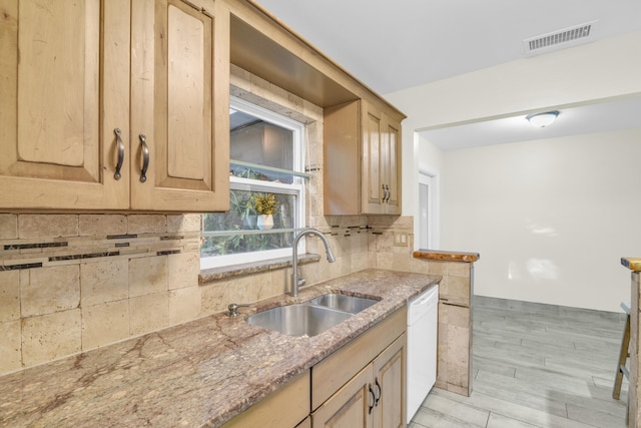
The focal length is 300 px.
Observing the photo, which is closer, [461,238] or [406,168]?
[406,168]

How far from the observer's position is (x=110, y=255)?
1.09 meters

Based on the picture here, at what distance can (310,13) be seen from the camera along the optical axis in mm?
1639

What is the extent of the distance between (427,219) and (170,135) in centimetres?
417

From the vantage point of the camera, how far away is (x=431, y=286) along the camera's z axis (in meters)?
2.20

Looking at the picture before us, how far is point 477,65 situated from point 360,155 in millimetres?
1145

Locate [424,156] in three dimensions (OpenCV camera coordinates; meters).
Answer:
(1.40, -0.77, 4.05)

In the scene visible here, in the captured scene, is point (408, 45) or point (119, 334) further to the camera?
point (408, 45)

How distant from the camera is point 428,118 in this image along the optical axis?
252cm

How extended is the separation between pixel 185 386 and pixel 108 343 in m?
0.47

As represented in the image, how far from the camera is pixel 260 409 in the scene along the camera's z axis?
84 cm

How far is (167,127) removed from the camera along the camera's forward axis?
94 cm

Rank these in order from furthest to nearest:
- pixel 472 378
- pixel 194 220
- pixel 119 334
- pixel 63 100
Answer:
1. pixel 472 378
2. pixel 194 220
3. pixel 119 334
4. pixel 63 100

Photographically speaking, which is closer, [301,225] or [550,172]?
[301,225]

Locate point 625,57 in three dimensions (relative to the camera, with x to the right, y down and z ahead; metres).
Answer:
(1.88, -0.96, 1.85)

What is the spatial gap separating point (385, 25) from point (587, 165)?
376cm

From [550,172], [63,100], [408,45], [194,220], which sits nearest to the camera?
[63,100]

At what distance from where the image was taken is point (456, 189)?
4738mm

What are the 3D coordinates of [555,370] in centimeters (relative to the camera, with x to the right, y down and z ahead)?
(206, 137, 263)

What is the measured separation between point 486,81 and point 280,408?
2511 mm

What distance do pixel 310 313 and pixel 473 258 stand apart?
134cm

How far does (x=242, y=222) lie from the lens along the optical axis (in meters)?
1.81

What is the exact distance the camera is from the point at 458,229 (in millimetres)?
4699
